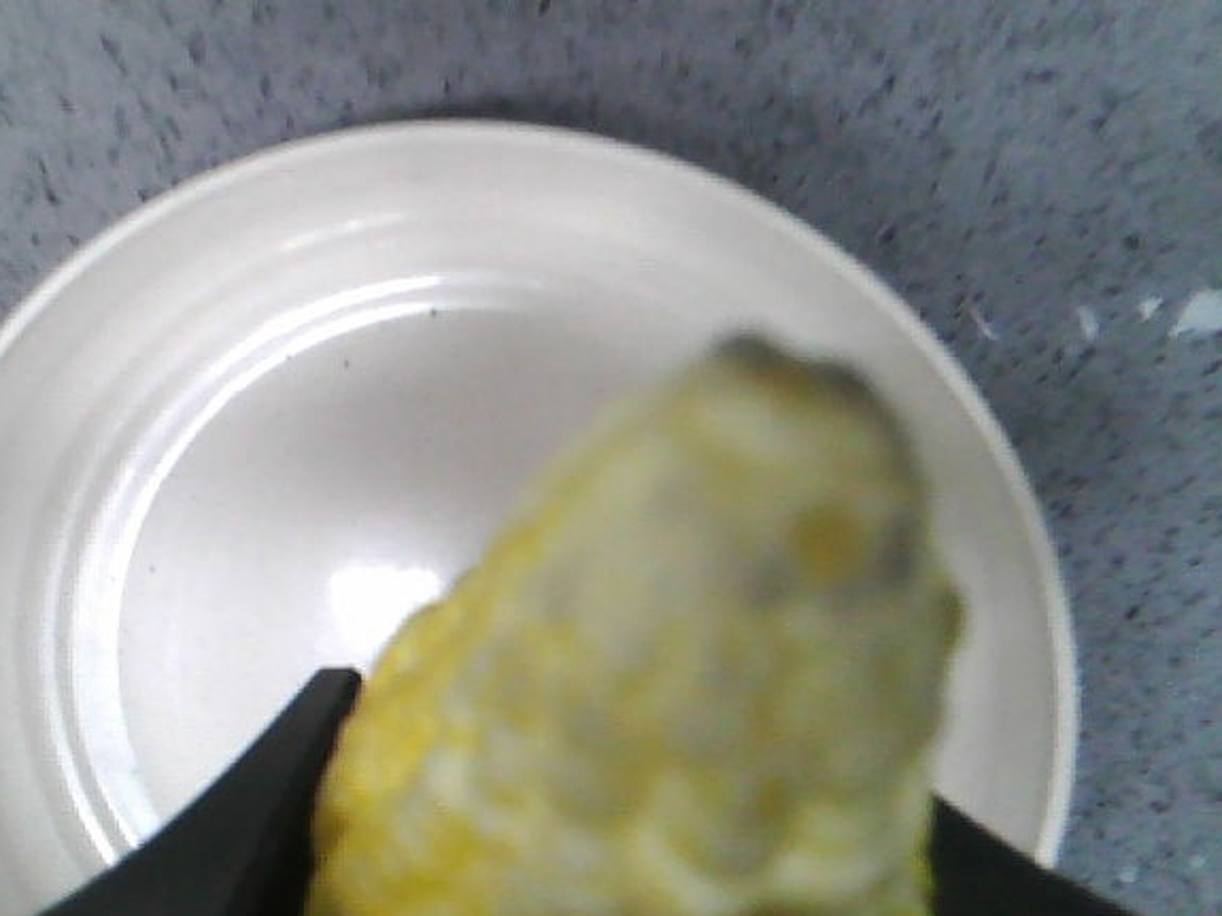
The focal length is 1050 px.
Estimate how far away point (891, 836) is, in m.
0.078
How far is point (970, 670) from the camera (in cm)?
18.9
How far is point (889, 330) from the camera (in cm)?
18.2
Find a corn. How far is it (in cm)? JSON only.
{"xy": [623, 791], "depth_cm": 7.0}
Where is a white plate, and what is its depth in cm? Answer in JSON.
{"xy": [268, 409], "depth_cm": 20.2}
